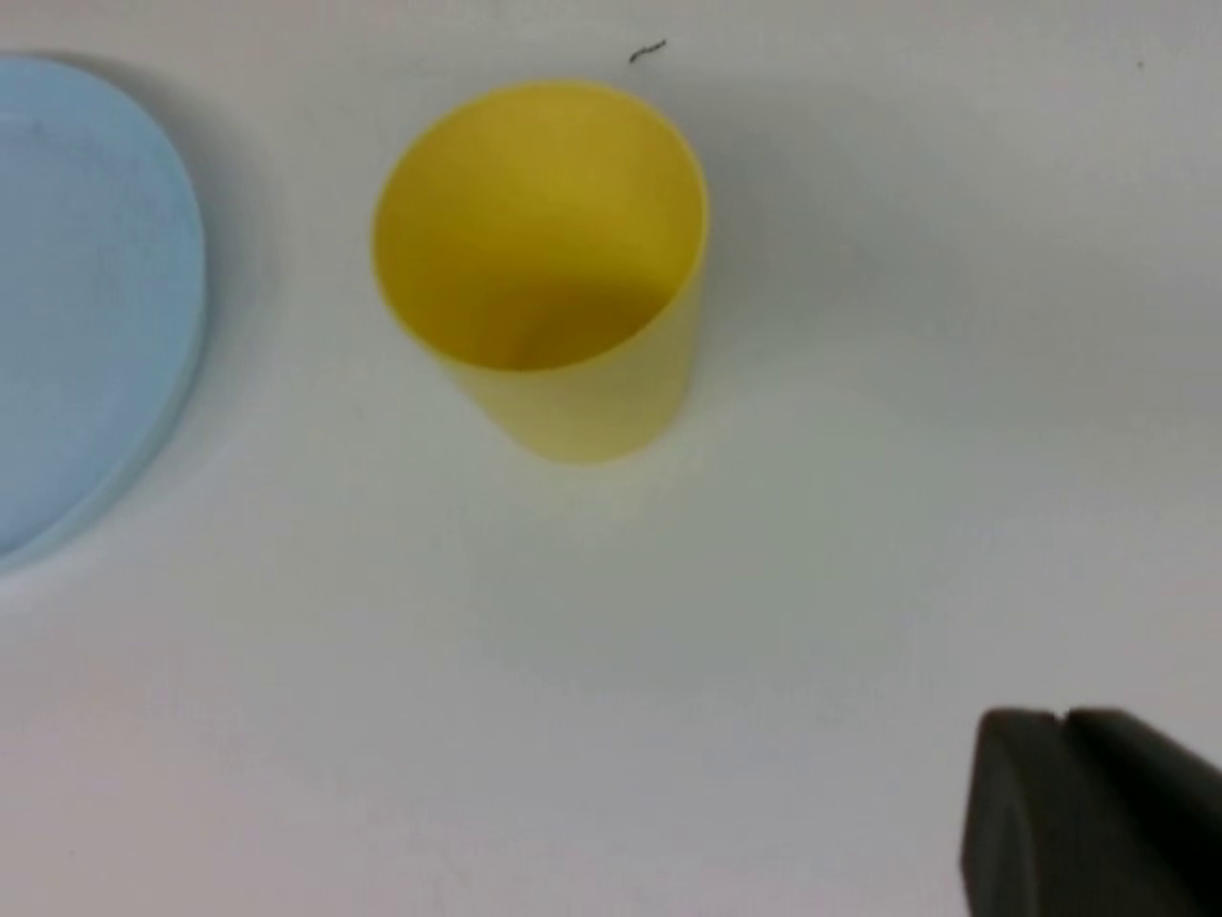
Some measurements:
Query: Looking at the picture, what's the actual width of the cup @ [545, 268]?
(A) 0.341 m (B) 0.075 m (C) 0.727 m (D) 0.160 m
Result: B
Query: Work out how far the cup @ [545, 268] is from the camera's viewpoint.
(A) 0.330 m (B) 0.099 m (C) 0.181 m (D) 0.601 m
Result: A
